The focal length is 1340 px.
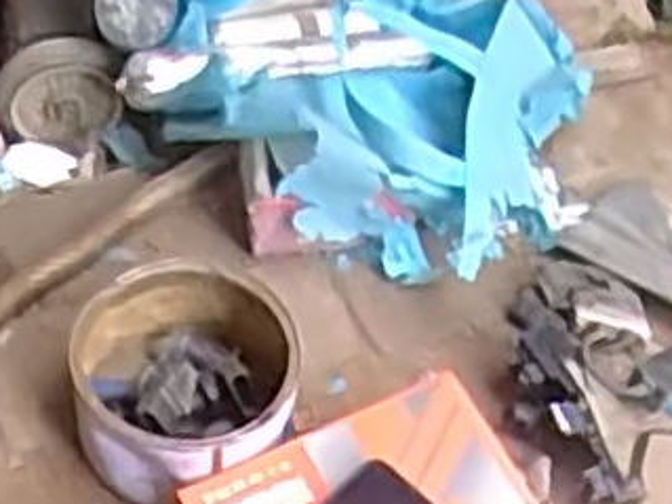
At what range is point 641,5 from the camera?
130.9cm

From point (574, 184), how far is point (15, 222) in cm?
47.2

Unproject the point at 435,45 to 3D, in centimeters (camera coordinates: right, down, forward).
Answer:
(8.4, -17.5, 114.5)

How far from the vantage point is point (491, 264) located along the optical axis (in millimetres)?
1070

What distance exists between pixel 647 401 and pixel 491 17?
1.206 ft

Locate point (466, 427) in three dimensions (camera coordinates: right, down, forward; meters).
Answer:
(0.088, 0.119, 0.907)

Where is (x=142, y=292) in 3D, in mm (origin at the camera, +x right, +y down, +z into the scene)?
(-139, 29, 953)

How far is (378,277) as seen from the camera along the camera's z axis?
1069 millimetres

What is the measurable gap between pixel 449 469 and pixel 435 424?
3.4 centimetres

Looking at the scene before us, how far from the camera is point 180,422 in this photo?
0.92 m

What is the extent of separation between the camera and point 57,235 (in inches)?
41.92

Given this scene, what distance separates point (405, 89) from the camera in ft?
3.81

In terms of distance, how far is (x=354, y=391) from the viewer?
100.3 centimetres

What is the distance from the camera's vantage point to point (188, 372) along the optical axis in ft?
3.06

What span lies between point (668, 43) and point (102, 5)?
1.788 feet

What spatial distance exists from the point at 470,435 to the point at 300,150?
251 millimetres

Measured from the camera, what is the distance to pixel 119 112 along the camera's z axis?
3.716 ft

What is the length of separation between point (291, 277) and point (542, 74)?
28.6 cm
